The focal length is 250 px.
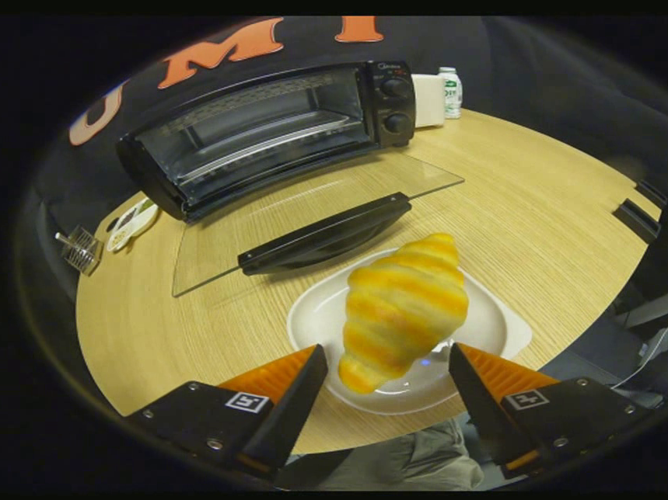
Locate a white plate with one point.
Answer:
(498, 327)

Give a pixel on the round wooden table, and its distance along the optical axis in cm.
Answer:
(552, 199), 20.4 cm

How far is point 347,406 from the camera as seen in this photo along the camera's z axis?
0.453 feet

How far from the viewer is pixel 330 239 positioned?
20.9 centimetres

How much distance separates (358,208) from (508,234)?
0.456ft

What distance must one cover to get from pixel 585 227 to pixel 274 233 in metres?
0.340

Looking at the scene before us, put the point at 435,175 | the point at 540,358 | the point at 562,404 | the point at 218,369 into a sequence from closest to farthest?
the point at 562,404 → the point at 540,358 → the point at 218,369 → the point at 435,175

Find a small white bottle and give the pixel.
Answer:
[452,92]

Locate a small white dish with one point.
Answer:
(131, 224)

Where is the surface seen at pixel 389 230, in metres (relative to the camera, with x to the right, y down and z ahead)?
(0.049, -0.020, 0.224)

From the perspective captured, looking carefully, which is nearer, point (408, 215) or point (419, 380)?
point (419, 380)

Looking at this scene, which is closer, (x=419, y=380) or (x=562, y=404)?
(x=562, y=404)

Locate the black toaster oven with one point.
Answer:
(257, 133)

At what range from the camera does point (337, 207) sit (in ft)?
0.869

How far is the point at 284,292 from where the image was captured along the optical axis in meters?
0.208

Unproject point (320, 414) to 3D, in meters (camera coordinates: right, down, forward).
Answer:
(-0.016, 0.126, 0.138)

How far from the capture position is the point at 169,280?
26.4 cm

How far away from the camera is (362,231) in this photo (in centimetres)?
21.5

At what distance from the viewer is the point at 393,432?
0.389ft

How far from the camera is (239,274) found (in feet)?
0.764

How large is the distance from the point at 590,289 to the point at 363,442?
0.236 metres

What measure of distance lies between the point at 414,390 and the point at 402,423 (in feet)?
0.093
